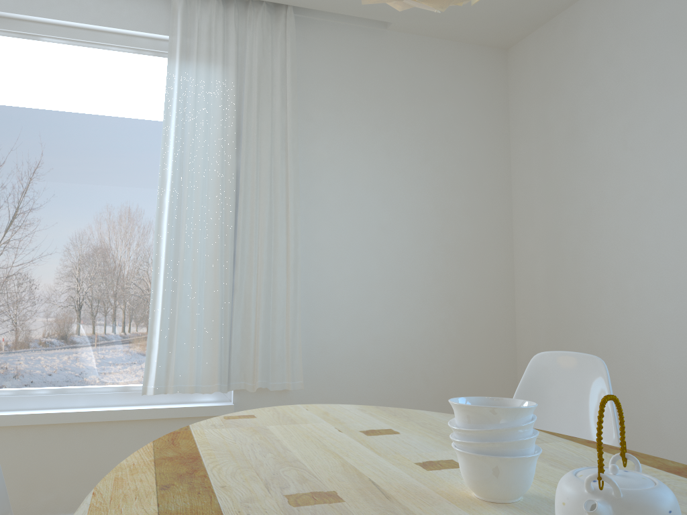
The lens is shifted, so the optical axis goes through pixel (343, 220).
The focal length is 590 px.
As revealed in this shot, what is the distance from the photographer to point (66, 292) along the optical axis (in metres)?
2.94

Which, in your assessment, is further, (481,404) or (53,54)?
(53,54)

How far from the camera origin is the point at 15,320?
2.85 meters

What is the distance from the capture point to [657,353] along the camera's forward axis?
2623 millimetres

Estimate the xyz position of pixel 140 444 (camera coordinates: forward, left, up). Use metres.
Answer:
(2.87, 0.98, -1.08)

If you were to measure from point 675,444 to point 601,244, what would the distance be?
0.96 m

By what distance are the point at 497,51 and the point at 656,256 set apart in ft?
5.81

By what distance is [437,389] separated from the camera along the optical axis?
3.40m

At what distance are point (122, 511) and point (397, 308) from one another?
2545 mm

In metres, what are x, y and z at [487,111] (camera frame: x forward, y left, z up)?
(3.76, -0.91, 0.69)

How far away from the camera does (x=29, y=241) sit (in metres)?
2.92

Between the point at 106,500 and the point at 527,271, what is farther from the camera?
the point at 527,271

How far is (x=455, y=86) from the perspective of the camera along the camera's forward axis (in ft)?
12.2

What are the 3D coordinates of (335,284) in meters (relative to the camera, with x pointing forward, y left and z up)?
(3.29, 0.05, -0.36)

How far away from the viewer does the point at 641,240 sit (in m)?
2.74

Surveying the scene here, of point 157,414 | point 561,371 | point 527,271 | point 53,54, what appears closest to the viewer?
point 561,371

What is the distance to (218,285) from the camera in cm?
296

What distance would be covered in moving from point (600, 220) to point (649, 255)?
0.35 meters

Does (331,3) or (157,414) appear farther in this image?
(331,3)

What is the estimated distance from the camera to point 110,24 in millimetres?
3085

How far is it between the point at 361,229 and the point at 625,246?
1.36 meters

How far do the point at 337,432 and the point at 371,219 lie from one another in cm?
198

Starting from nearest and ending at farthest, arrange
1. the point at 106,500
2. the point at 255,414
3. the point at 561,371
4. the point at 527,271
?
the point at 106,500
the point at 255,414
the point at 561,371
the point at 527,271
